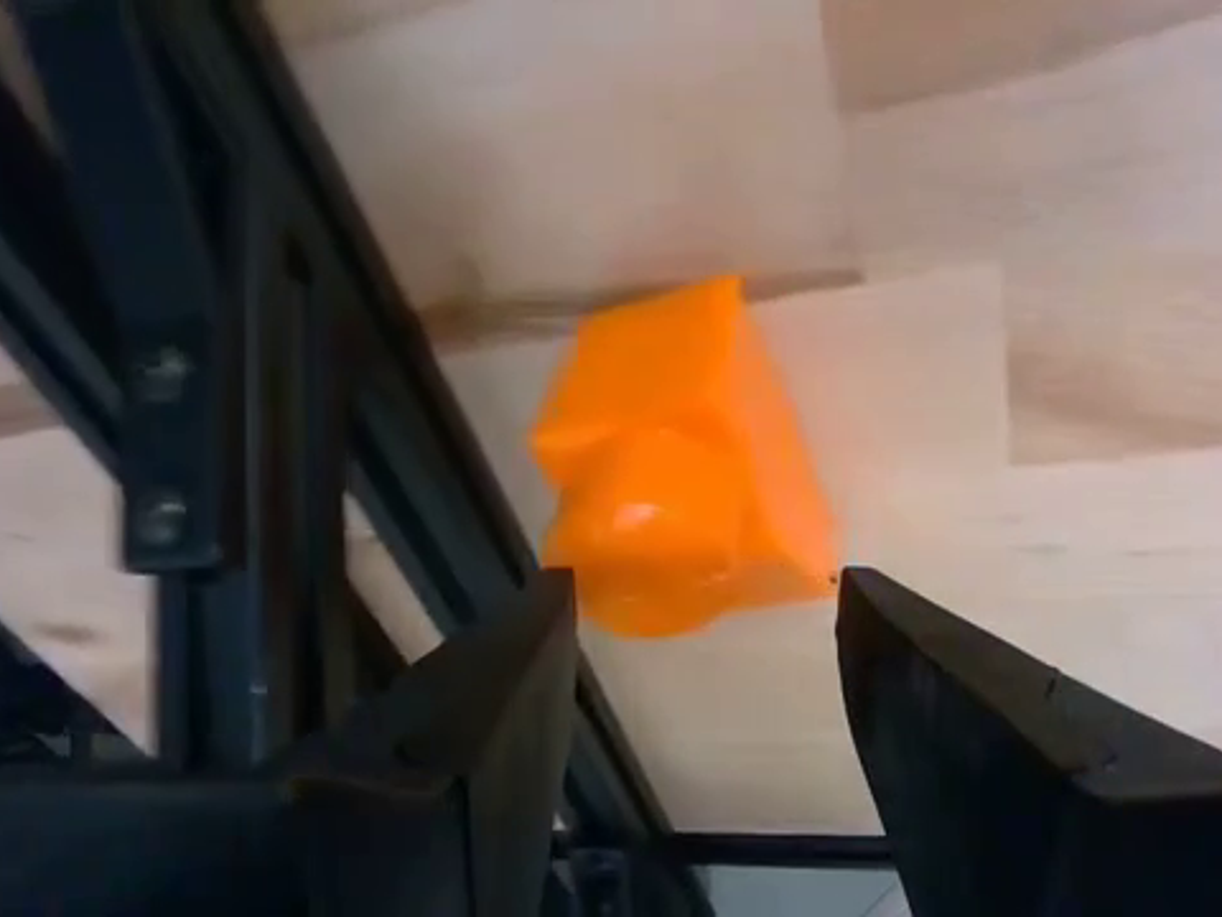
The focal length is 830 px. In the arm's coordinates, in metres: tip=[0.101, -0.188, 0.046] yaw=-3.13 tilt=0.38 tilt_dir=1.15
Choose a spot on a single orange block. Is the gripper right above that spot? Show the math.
Single orange block: at (673, 492)
Going straight down, the gripper lands at: (719, 574)
Error right in the image ~ -0.008 m
Error up in the image ~ 0.009 m
Image right, in the arm's axes = (cos(yaw), sin(yaw)) = (cos(-3.13), sin(-3.13)) = (-1.000, -0.012)
Image up, in the arm's axes = (-sin(yaw), cos(yaw)) = (0.012, -1.000)
Move = error right * image right + error up * image up = -0.008 * (-1.000, -0.012) + 0.009 * (0.012, -1.000) = (0.008, -0.009) m
Target = tip + move = (0.101, -0.188) + (0.008, -0.009) = (0.109, -0.197) m
Length of the move = sqrt(0.008**2 + (-0.009)**2) = 0.012 m
Lined up (within 0.02 m)? 0.012 < 0.02, so yes
